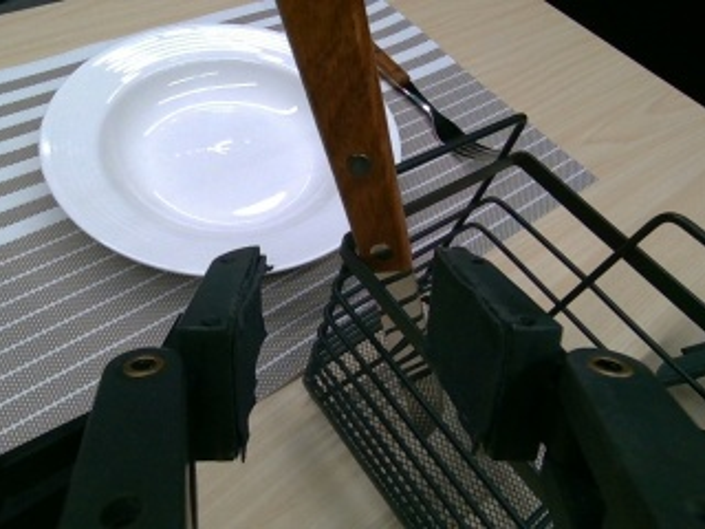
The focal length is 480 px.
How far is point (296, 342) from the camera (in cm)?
25.4
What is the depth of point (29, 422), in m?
0.219
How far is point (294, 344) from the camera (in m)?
0.254
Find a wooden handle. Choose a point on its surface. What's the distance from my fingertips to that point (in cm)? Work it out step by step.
Where the fingertips would meet: at (349, 296), depth ≈ 11.4 cm
Wooden handle: at (342, 122), depth ≈ 8.5 cm
Ahead = object depth − fingertip depth = 8.5 − 11.4 = -2.9 cm
Right of the fingertips ≈ -0.4 cm
Down from the fingertips ≈ -3.3 cm
Total distance = √(ahead² + right² + down²) = √((-2.9)² + (-0.4)² + (-3.3)²) = 4.4 cm
